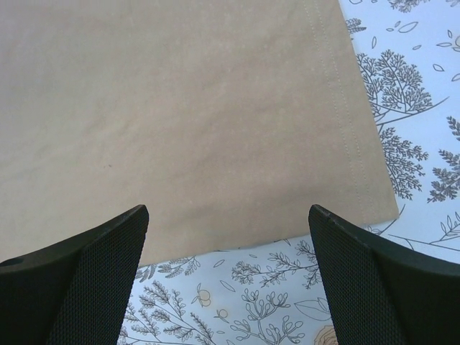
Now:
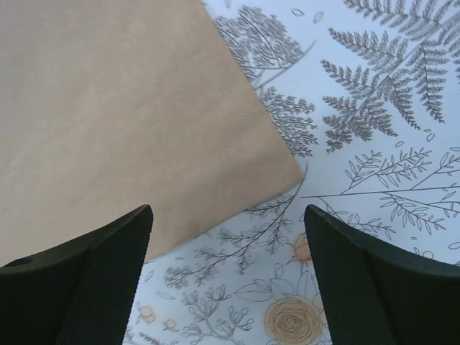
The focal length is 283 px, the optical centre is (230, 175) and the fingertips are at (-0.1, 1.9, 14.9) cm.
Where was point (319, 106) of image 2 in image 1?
[433, 157]
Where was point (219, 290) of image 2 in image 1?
[281, 296]
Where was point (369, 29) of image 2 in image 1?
out of view
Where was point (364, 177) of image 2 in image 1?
[457, 234]
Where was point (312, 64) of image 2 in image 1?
[438, 117]
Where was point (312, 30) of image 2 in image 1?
[447, 87]
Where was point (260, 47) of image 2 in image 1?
[392, 90]
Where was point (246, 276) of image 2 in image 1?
[312, 292]
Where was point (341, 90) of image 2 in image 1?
[458, 148]
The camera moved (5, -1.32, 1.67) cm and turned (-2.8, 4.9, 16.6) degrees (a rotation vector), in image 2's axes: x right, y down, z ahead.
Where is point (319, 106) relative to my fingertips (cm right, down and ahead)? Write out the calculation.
Same point in image 1: (433, 157)
Lens distortion: small
Corrected for the turn = (433, 157) rotated by (2.8, -4.9, -16.6) degrees = (386, 93)
Parallax in x = 386 - 319 = 67 px
Pixels from centre = 386 - 230 = 156 px
Depth = (focal length * move right - pixels from centre * move ahead) / parallax = (283 * 5 - 156 * 1.67) / 67 = (1415 - 260.52) / 67 = 1154.48 / 67 = 17.2 cm
Right of the camera = (x - centre x) * depth / focal length = (319 - 230) * 17.2 / 283 = 5.4 cm
Down from the camera = (y - centre y) * depth / focal length = (106 - 175) * 17.2 / 283 = -4.2 cm
From the fingertips = (right, down, depth) - fingertips = (5.4, -4.2, 17.2) - (-0.1, 1.9, 14.9) = (5.5, -6.1, 2.3) cm
Between the fingers? no
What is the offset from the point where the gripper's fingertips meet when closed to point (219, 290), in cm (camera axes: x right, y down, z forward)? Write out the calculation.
Same point in image 1: (281, 296)
Lens distortion: small
Corrected for the turn = (281, 296) rotated by (2.8, -4.9, -16.6) degrees = (285, 263)
Parallax in x = 285 - 219 = 66 px
Pixels from centre = 285 - 230 = 55 px
Depth = (focal length * move right - pixels from centre * move ahead) / parallax = (283 * 5 - 55 * 1.67) / 66 = (1415 - 91.85) / 66 = 1323.15 / 66 = 20.0 cm
Right of the camera = (x - centre x) * depth / focal length = (219 - 230) * 20.0 / 283 = -0.8 cm
Down from the camera = (y - centre y) * depth / focal length = (290 - 175) * 20.0 / 283 = 8.1 cm
From the fingertips = (right, down, depth) - fingertips = (-0.8, 8.1, 20.0) - (-0.1, 1.9, 14.9) = (-0.7, 6.2, 5.1) cm
Between the fingers? no
